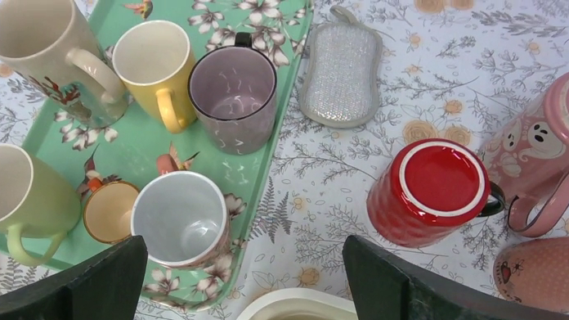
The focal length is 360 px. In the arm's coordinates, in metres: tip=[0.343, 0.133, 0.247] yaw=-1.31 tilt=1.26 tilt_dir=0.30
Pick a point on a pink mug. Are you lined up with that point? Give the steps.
Pink mug: at (539, 268)
Where the gripper would land if lowered vertically: (268, 291)
Gap right in the image ≈ 0.227 m
Gap up in the image ≈ 0.017 m
Image right, in the arm's axes = (cos(yaw), sin(yaw)) = (cos(-1.31), sin(-1.31)) = (0.258, -0.966)
Image up, in the arm's axes = (-sin(yaw), cos(yaw)) = (0.966, 0.258)
Move = gap right * image right + gap up * image up = 0.227 * (0.258, -0.966) + 0.017 * (0.966, 0.258) = (0.075, -0.215) m
New position = tip + move = (0.343, 0.133) + (0.075, -0.215) = (0.418, -0.082) m
Distance to move = sqrt(0.075^2 + (-0.215)^2) = 0.228 m
Lined up (within 0.02 m)? 0.228 >= 0.02, so no
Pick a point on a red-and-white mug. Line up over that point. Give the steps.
Red-and-white mug: at (429, 194)
Where the gripper would land if lowered vertically: (268, 291)
Gap right in the image ≈ 0.139 m
Gap up in the image ≈ 0.077 m
Image right, in the arm's axes = (cos(yaw), sin(yaw)) = (cos(-1.31), sin(-1.31)) = (0.258, -0.966)
Image up, in the arm's axes = (-sin(yaw), cos(yaw)) = (0.966, 0.258)
Move = gap right * image right + gap up * image up = 0.139 * (0.258, -0.966) + 0.077 * (0.966, 0.258) = (0.110, -0.114) m
New position = tip + move = (0.343, 0.133) + (0.110, -0.114) = (0.453, 0.019) m
Distance to move = sqrt(0.110^2 + (-0.114)^2) = 0.158 m
Lined up before the move (within 0.02 m)? 0.158 >= 0.02, so no
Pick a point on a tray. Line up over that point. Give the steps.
Tray: at (116, 150)
Where the gripper would land if lowered vertically: (268, 291)
Gap right in the image ≈ -0.189 m
Gap up in the image ≈ 0.182 m
Image right, in the arm's axes = (cos(yaw), sin(yaw)) = (cos(-1.31), sin(-1.31)) = (0.258, -0.966)
Image up, in the arm's axes = (-sin(yaw), cos(yaw)) = (0.966, 0.258)
Move = gap right * image right + gap up * image up = -0.189 * (0.258, -0.966) + 0.182 * (0.966, 0.258) = (0.127, 0.230) m
New position = tip + move = (0.343, 0.133) + (0.127, 0.230) = (0.470, 0.363) m
Distance to move = sqrt(0.127^2 + 0.230^2) = 0.263 m
Lined up before the move (within 0.02 m)? 0.263 >= 0.02, so no
